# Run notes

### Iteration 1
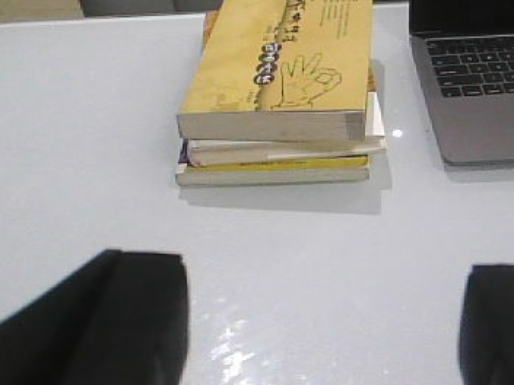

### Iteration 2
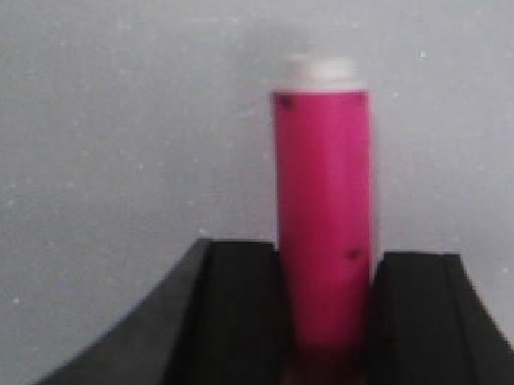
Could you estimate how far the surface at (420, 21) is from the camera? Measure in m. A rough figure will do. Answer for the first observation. about 0.70 metres
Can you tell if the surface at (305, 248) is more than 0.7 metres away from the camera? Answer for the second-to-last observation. nope
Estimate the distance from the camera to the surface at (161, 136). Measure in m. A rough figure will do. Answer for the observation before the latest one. about 0.63 metres
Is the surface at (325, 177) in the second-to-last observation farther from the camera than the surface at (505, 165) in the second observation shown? yep
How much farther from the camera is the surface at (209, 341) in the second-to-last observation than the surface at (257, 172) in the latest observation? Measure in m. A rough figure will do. 0.32 metres
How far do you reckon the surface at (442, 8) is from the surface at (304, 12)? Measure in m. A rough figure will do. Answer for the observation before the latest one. about 0.15 metres
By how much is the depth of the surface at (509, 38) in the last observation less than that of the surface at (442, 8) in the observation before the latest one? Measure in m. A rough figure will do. 0.56 metres
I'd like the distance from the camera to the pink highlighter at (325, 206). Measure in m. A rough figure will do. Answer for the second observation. about 0.10 metres
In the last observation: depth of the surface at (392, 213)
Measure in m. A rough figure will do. about 0.14 metres
